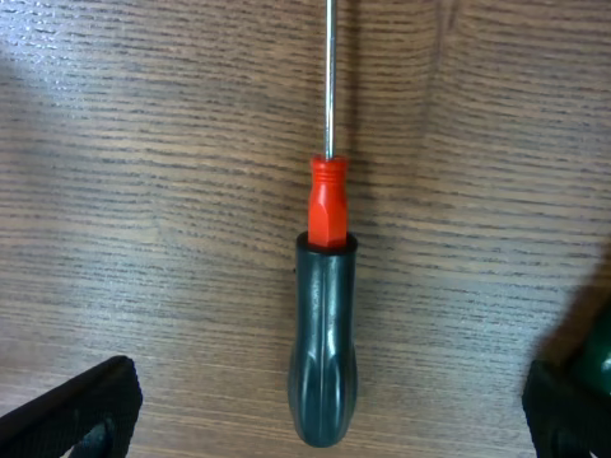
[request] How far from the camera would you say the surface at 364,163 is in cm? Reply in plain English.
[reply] Roughly 12.0 cm from the viewpoint.
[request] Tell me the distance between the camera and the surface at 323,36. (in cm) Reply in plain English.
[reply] 10.8 cm, roughly.
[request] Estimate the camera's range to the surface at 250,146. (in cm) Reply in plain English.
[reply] Somewhere near 12.2 cm.
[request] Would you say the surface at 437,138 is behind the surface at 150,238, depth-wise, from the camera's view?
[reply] Nope.
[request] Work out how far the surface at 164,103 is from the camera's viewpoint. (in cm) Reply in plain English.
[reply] Estimated at 11.9 cm.
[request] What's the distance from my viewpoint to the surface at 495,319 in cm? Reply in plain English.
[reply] Around 13.7 cm.
